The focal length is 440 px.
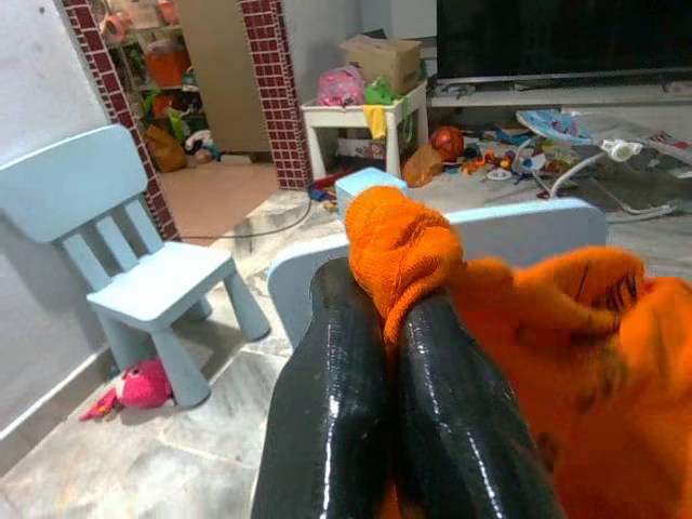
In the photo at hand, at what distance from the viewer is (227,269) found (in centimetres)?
120.7

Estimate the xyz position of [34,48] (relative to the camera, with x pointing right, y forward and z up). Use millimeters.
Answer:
(-741, 1039, 493)

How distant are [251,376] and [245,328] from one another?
0.512 feet

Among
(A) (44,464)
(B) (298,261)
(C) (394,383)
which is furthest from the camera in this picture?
(A) (44,464)

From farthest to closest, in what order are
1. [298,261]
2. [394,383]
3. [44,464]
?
1. [44,464]
2. [298,261]
3. [394,383]

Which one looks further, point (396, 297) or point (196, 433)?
point (196, 433)

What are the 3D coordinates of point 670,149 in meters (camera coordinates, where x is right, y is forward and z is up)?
(1.095, 1.504, 0.370)

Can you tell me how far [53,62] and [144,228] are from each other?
1.499ft

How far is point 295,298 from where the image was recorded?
47.8cm

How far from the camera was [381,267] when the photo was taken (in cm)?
7.5

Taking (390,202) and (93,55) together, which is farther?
(93,55)

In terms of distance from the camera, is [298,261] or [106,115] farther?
[106,115]

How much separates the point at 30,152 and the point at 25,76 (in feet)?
0.574

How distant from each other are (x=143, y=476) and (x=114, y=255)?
0.566 m

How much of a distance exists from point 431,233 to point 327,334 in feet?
0.099

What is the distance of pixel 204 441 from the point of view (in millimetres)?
1062

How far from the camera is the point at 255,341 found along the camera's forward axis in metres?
1.337

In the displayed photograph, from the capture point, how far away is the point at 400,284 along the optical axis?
0.073m

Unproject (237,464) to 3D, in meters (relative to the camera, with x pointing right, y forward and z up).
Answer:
(-0.256, 1.004, -0.470)

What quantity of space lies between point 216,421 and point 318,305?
3.800 ft

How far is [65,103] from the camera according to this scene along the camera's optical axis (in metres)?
1.110

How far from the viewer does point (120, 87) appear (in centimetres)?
122.2

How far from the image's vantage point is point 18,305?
3.460 ft
